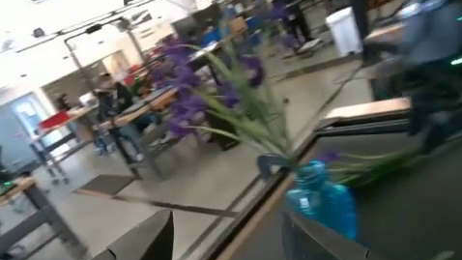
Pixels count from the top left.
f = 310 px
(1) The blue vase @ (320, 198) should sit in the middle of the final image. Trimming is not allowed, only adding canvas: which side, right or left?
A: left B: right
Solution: B
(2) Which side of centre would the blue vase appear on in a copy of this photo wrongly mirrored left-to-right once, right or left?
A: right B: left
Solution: B
